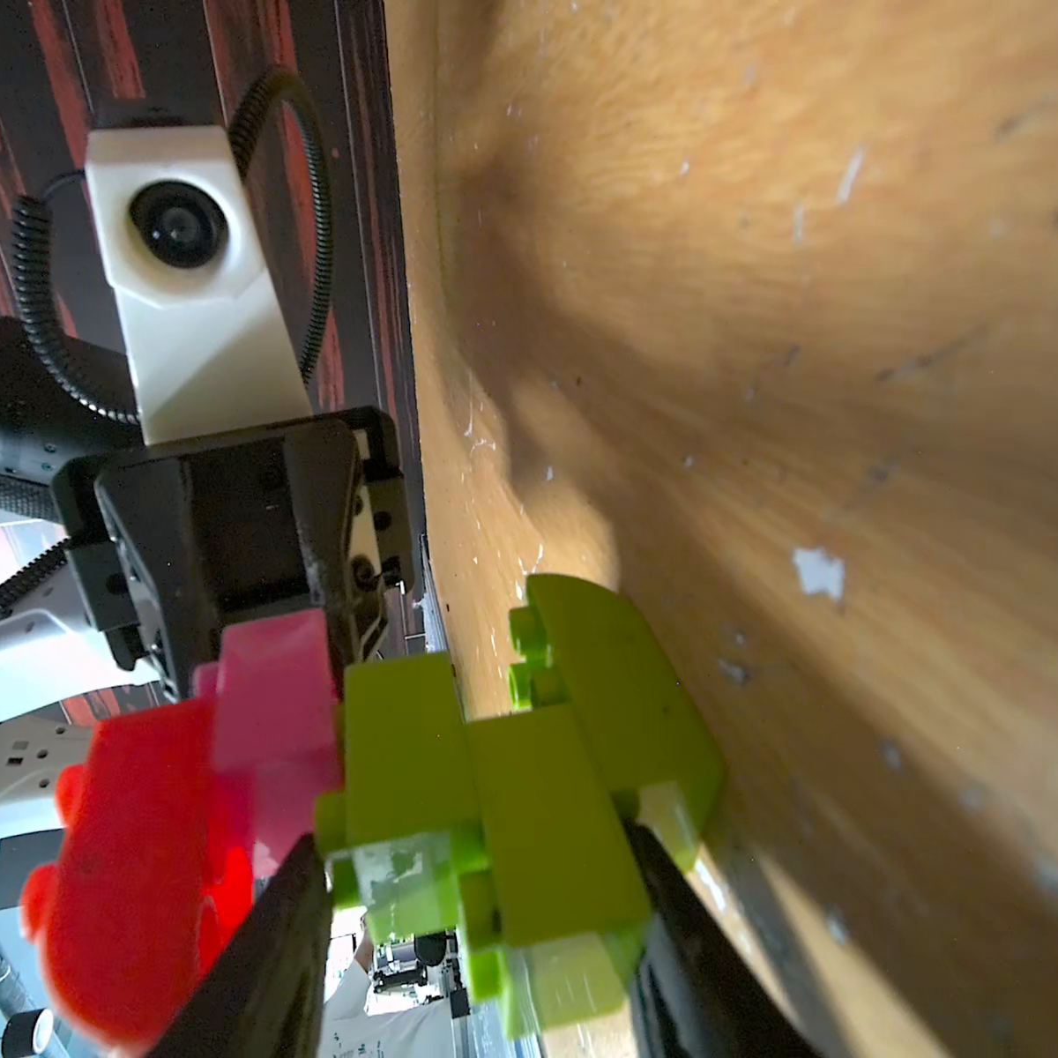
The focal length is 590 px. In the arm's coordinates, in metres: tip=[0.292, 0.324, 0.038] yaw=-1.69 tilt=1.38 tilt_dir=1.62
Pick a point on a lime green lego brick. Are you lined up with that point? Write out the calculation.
Lime green lego brick: pixel (564, 872)
Where the gripper would land if lowered straight down: (684, 816)
Offset right in the image ≈ 0.013 m (measured parallel to the ground, though from here the point appears left of the landing spot)
Offset up in the image ≈ 0.020 m (measured parallel to the ground, though from here the point appears below the landing spot)
Image right, in the arm's axes = (cos(yaw), sin(yaw)) = (cos(-1.69), sin(-1.69)) = (-0.119, -0.993)
Image up, in the arm's axes = (-sin(yaw), cos(yaw)) = (0.993, -0.119)
Move = offset right × image right + offset up × image up = 0.013 × (-0.119, -0.993) + 0.020 × (0.993, -0.119) = (0.018, -0.015) m
Goal = tip + move = (0.292, 0.324) + (0.018, -0.015) = (0.310, 0.309) m
Distance to move = √(0.018² + (-0.015)²) = 0.023 m
Lined up (within 0.02 m)? 0.023 ≥ 0.02, so no
